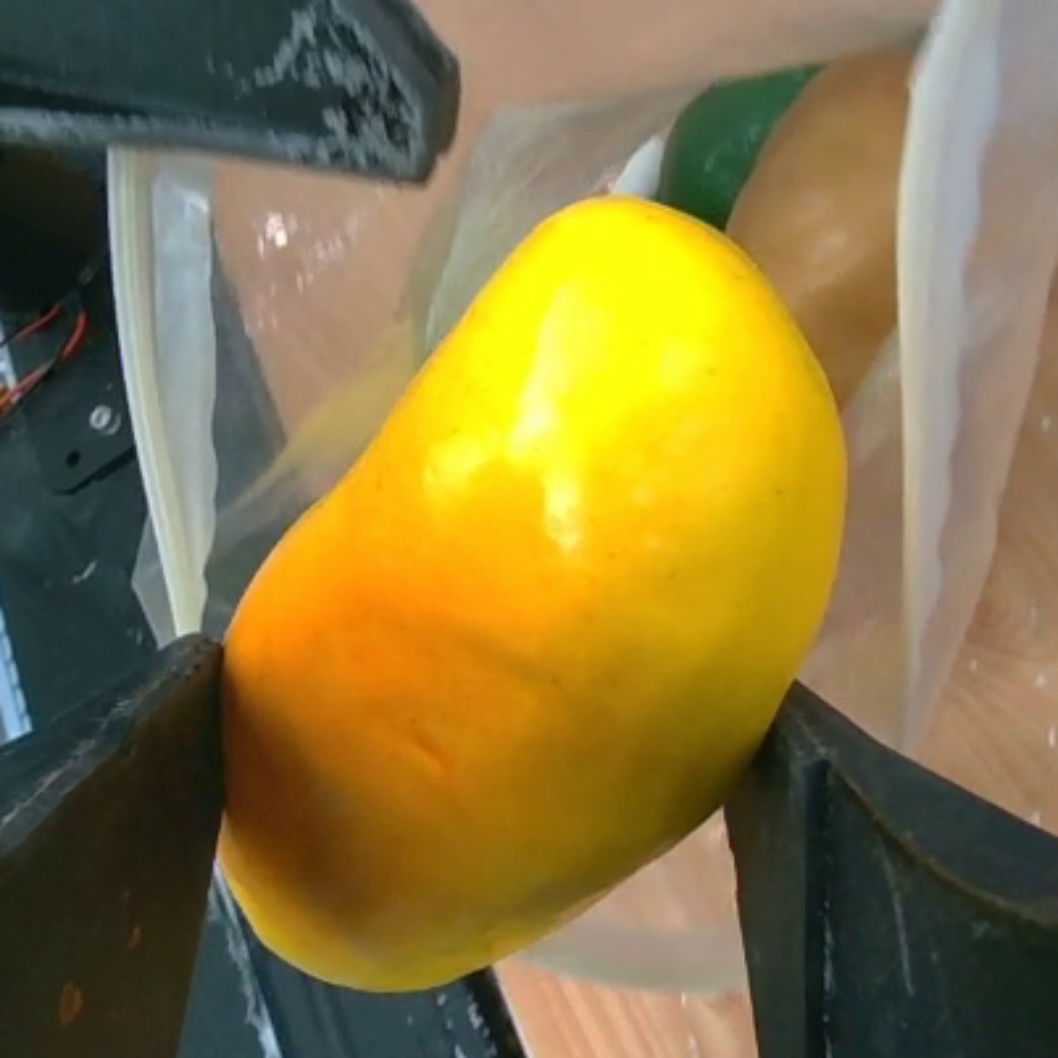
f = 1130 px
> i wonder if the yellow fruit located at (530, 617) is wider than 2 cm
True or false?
true
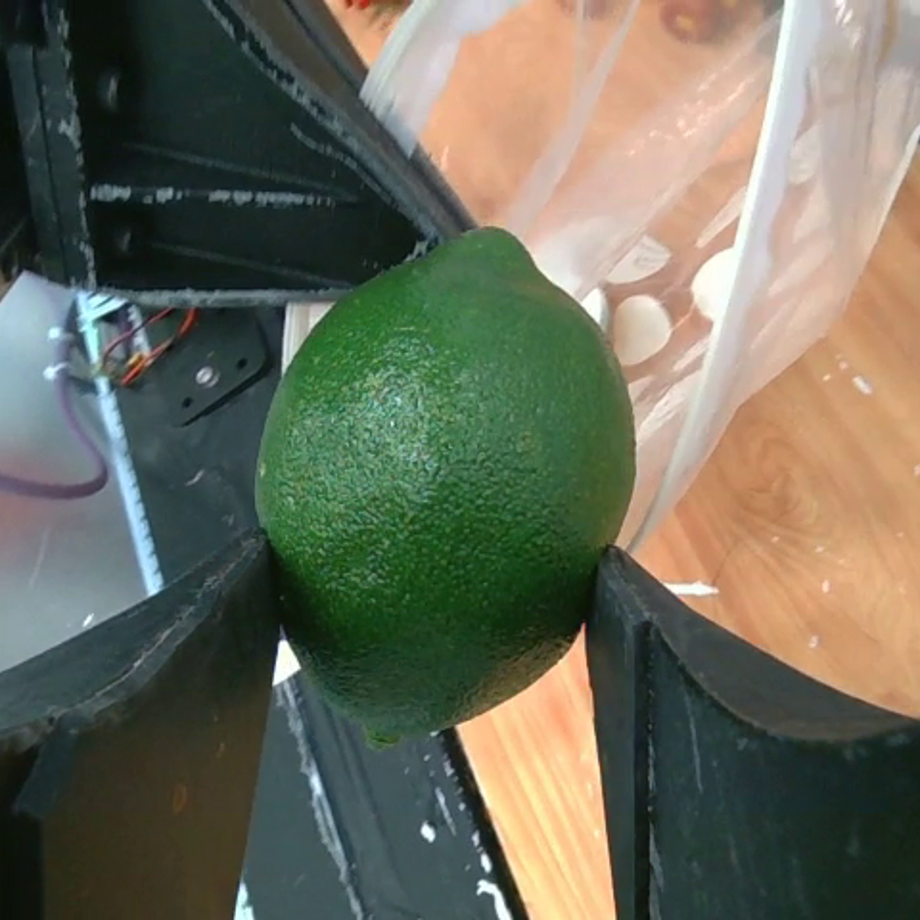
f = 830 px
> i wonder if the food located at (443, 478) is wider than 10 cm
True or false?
false
